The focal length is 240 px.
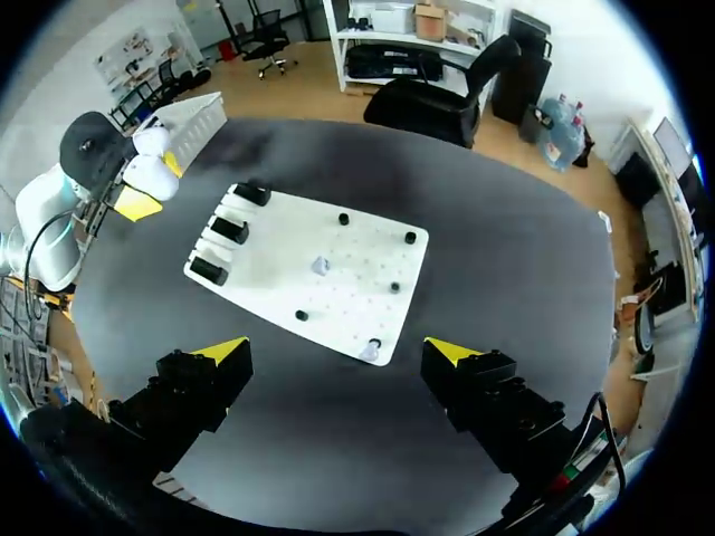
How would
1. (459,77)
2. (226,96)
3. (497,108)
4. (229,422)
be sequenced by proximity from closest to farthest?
(229,422)
(459,77)
(497,108)
(226,96)

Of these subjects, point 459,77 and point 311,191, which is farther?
point 459,77

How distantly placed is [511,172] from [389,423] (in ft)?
1.281

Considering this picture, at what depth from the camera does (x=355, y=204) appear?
0.973 feet

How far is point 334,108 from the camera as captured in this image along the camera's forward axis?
1584mm

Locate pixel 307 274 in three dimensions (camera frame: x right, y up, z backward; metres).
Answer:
(-0.041, -0.015, -0.262)

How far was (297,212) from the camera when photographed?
11.58 inches

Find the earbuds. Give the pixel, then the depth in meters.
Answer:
[320,266], 0.230 meters

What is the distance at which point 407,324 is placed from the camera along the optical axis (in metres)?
0.234

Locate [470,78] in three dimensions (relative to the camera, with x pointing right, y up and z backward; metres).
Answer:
(0.594, 0.857, -0.743)

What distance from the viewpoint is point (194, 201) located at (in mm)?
346

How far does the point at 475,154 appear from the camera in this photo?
1.016 ft

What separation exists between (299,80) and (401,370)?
102.95 inches

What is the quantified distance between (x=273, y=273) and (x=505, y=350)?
283 mm

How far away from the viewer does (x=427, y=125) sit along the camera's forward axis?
0.806 meters

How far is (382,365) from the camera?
0.727 feet

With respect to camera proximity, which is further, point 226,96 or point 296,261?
point 226,96

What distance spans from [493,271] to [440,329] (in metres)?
0.097
